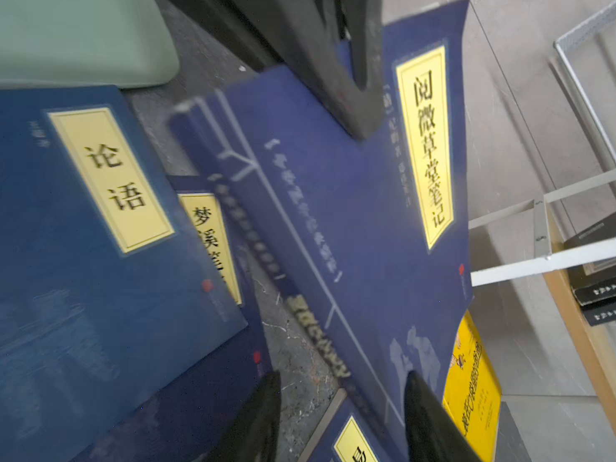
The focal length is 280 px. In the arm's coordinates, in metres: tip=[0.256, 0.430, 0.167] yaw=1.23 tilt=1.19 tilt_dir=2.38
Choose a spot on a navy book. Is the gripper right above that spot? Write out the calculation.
Navy book: pixel (350, 232)
Going straight down, the gripper lands at: (337, 383)
Gap right in the picture ≈ -0.008 m (measured in the arm's xy plane; from this camera angle, the point appears right of the landing spot)
Gap up in the picture ≈ 0.045 m
Picture right, in the arm's axes = (cos(yaw), sin(yaw)) = (cos(1.23), sin(1.23)) = (0.334, 0.942)
Picture up, in the arm's axes = (-sin(yaw), cos(yaw)) = (-0.942, 0.334)
Move = gap right × picture right + gap up × picture up = -0.008 × (0.334, 0.942) + 0.045 × (-0.942, 0.334) = (-0.045, 0.007) m
Target = tip + move = (0.256, 0.430) + (-0.045, 0.007) = (0.211, 0.437) m
Length of the move = √((-0.045)² + 0.007²) = 0.046 m
Lined up (within 0.02 m)? 0.046 ≥ 0.02, so no
